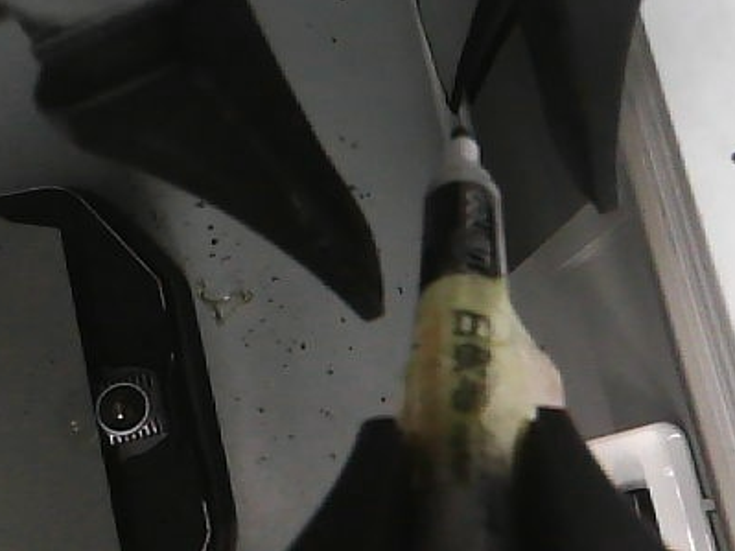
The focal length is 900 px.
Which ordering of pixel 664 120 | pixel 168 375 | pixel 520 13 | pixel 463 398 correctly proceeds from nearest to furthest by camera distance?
pixel 463 398 < pixel 520 13 < pixel 664 120 < pixel 168 375

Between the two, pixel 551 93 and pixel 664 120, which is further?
pixel 664 120

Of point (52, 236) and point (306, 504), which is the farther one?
point (306, 504)

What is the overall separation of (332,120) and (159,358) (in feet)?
1.304

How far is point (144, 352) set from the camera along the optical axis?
964 mm

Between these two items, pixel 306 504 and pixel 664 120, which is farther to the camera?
pixel 306 504

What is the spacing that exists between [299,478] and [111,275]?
0.320 metres

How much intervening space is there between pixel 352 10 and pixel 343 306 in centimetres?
41.0

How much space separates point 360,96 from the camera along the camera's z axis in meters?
1.195

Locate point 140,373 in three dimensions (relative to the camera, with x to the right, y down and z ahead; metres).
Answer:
(-0.219, 0.094, 0.915)

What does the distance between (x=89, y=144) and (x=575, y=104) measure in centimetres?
7.1

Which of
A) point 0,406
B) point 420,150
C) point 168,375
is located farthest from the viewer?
point 420,150

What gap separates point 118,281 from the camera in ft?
3.206

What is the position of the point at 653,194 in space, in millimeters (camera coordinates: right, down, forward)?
(91, -26, 279)

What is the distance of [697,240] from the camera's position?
27.1 cm

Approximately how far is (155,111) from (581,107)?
6.4 centimetres

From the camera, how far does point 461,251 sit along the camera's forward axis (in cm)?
14.2

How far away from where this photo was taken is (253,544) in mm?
1063

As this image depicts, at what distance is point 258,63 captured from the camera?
14.2 centimetres

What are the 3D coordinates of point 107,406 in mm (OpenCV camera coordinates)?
(-242, 122, 887)

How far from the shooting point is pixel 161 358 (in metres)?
0.973

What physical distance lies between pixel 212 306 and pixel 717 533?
804 millimetres

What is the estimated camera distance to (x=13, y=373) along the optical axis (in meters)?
0.759
